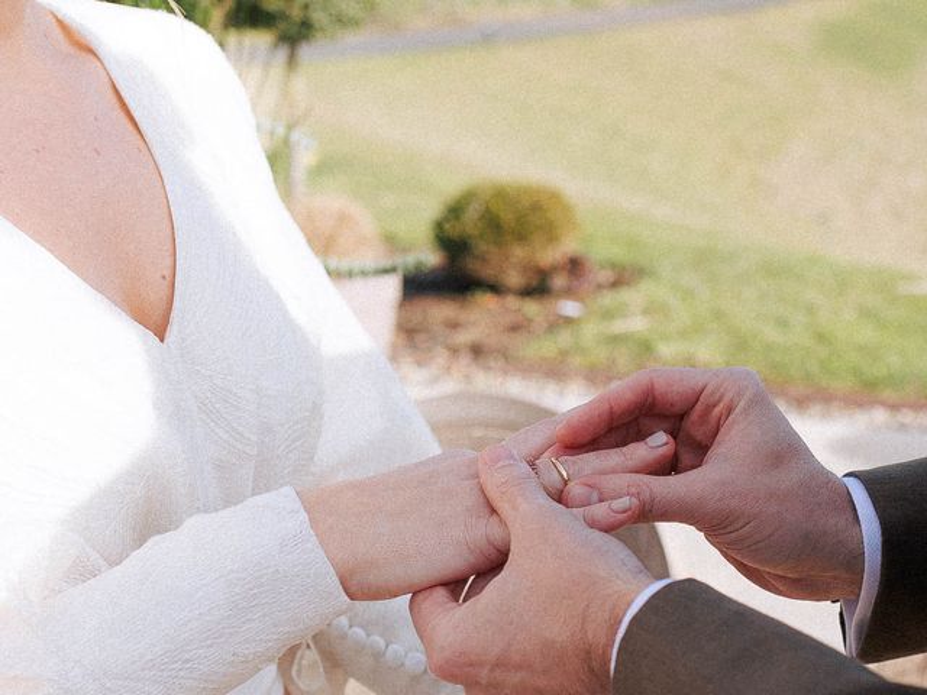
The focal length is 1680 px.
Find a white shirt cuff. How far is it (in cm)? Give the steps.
Location: (869, 568)
Edge pixels: (853, 656), (865, 487)
Span in pixels = sqrt((865 - 853)**2 + (656 - 487)**2) = 169 px
Actual span ~ 8.5 cm
Depth = focal length * actual span / span in pixels = 1680 * 8.5 / 169 = 84.5 cm
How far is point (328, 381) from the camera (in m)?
0.867
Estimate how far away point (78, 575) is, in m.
0.723
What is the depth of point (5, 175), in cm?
76.5
